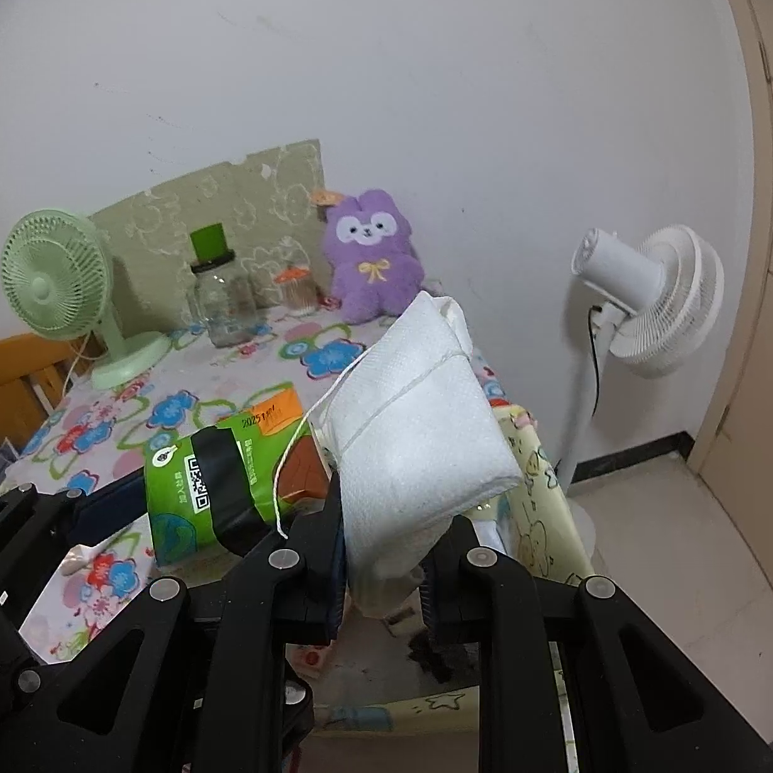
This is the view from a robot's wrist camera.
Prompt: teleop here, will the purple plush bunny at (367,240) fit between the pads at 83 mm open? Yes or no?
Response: no

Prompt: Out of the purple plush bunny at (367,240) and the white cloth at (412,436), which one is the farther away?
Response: the purple plush bunny

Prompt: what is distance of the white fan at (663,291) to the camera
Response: 493 mm

